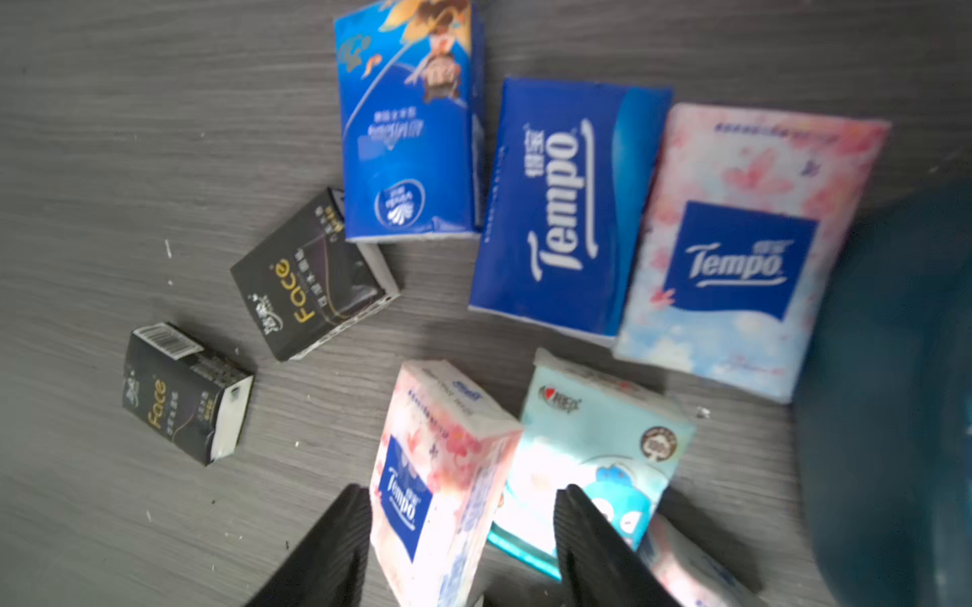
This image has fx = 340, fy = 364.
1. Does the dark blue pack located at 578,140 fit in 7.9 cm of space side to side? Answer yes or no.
Yes
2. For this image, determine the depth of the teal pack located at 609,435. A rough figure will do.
11 cm
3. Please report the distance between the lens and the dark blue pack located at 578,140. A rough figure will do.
10 cm
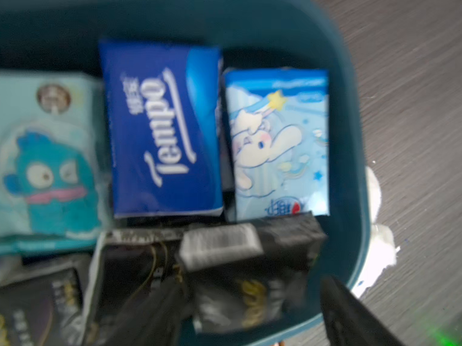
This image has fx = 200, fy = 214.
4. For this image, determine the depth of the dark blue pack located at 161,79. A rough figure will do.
9 cm
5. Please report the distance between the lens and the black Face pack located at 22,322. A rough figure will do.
9 cm
